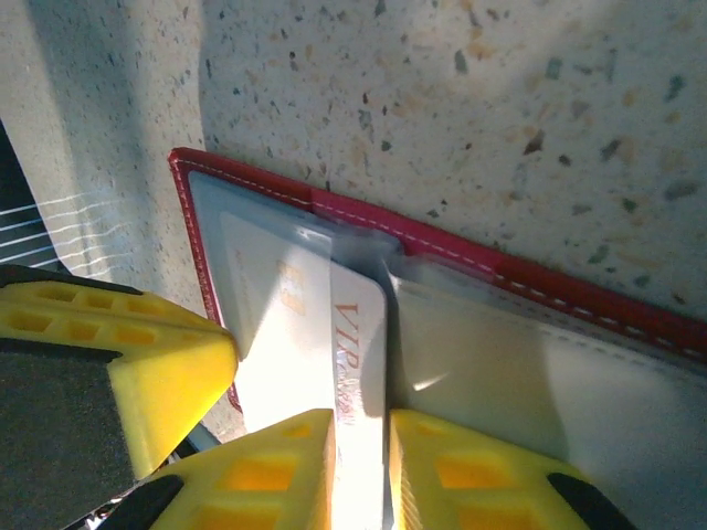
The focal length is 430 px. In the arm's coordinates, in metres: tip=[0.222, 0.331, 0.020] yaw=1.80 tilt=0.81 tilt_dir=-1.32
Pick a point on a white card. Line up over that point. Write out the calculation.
White card: at (299, 332)
Spot straight below the gripper: (361, 430)
Gap right in the image: about -0.020 m
Gap up in the image: about 0.017 m
Image right, in the arm's axes = (cos(yaw), sin(yaw)) = (cos(1.80), sin(1.80)) = (-0.227, 0.974)
Image up, in the arm's axes = (-sin(yaw), cos(yaw)) = (-0.974, -0.227)
Move = gap right * image right + gap up * image up = -0.020 * (-0.227, 0.974) + 0.017 * (-0.974, -0.227) = (-0.012, -0.023) m
Goal = tip + move = (0.222, 0.331) + (-0.012, -0.023) = (0.210, 0.308) m
Distance to move = sqrt((-0.012)^2 + (-0.023)^2) = 0.026 m
Lined up already (within 0.02 m)? 0.026 >= 0.02, so no
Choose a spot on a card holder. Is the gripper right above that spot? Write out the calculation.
Card holder: at (486, 262)
Spot straight below the gripper: (361, 430)
Gap right in the image: about 0.020 m
Gap up in the image: about 0.045 m
Image right, in the arm's axes = (cos(yaw), sin(yaw)) = (cos(1.80), sin(1.80)) = (-0.227, 0.974)
Image up, in the arm's axes = (-sin(yaw), cos(yaw)) = (-0.974, -0.227)
Move = gap right * image right + gap up * image up = 0.020 * (-0.227, 0.974) + 0.045 * (-0.974, -0.227) = (-0.048, 0.009) m
Goal = tip + move = (0.222, 0.331) + (-0.048, 0.009) = (0.174, 0.340) m
Distance to move = sqrt((-0.048)^2 + 0.009^2) = 0.049 m
Lined up (within 0.02 m)? 0.049 >= 0.02, so no
